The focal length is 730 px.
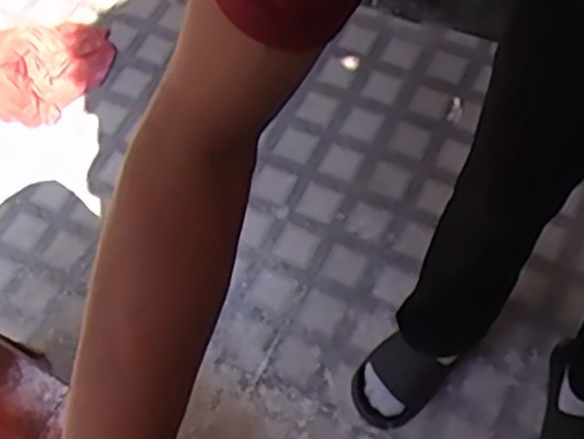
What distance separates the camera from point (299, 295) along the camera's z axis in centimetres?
133.1

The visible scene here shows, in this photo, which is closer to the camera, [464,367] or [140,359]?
[140,359]

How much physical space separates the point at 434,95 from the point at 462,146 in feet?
0.460

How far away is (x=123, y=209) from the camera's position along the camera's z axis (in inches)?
14.74

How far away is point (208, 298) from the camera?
0.389 m

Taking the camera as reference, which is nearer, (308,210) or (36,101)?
(308,210)

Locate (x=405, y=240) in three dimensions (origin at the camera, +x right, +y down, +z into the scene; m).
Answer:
(0.213, 0.040, 1.373)

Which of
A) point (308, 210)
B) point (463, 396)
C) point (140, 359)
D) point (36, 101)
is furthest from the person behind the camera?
point (36, 101)

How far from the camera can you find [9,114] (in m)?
1.533

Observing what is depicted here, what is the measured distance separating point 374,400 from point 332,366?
0.323 feet

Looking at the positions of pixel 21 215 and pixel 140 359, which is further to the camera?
pixel 21 215

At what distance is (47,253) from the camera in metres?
1.404

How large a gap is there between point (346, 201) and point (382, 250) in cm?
12.4

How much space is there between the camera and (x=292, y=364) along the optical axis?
4.167 ft

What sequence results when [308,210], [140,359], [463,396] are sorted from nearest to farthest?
1. [140,359]
2. [463,396]
3. [308,210]

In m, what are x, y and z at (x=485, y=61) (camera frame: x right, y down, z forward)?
(0.401, -0.329, 1.536)

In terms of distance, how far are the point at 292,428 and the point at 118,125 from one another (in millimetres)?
737

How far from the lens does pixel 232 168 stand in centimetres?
38.8

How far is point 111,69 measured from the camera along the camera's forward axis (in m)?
1.604

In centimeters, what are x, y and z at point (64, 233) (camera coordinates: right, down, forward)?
(-45.4, 2.8, 143.5)

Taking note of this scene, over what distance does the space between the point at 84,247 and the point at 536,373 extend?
2.810 ft

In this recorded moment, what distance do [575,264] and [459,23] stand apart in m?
0.547

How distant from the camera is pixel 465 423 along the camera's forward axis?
1.202 m
